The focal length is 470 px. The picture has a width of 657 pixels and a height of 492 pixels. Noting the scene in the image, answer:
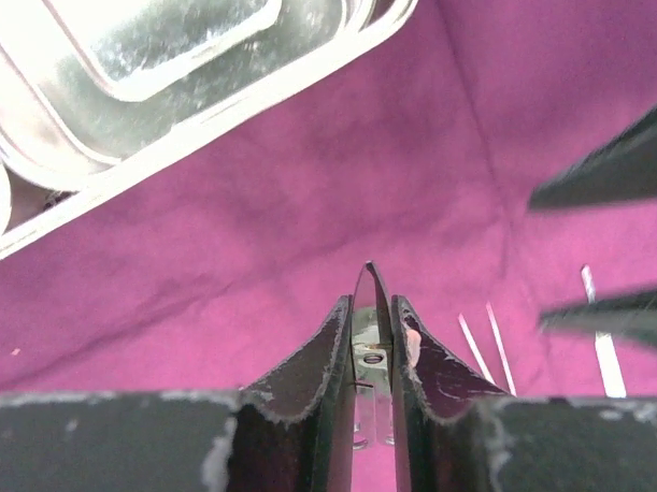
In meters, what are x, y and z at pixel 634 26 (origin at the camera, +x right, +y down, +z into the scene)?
(0.164, -0.118, 0.230)

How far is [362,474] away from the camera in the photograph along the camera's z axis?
0.277 m

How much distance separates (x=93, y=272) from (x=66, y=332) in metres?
0.035

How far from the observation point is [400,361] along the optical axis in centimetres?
9.3

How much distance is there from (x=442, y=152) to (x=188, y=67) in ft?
0.425

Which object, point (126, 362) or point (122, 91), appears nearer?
point (122, 91)

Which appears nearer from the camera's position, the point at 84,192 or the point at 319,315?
the point at 84,192

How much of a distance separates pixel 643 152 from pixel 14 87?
254 mm

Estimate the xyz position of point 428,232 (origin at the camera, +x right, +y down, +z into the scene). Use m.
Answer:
(0.055, -0.007, 0.248)

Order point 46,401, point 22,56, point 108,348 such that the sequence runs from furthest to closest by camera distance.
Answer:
point 108,348 → point 22,56 → point 46,401

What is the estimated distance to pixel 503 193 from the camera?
24.5cm

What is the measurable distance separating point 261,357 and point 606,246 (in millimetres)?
207

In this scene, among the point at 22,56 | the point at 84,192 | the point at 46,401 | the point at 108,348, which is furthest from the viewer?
the point at 108,348

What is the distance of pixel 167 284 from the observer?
0.248 meters

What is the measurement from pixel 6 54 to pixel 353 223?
0.564 feet

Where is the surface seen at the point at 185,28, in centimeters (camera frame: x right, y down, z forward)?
(-6.4, -9.9, 21.8)

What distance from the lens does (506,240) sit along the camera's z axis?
0.250 meters

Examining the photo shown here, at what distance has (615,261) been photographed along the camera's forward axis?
10.08 inches

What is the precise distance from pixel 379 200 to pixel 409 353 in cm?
15.6

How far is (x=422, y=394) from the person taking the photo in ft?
0.239

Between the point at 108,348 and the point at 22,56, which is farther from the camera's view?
the point at 108,348

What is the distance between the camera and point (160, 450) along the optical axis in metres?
0.032

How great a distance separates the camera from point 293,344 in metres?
0.257
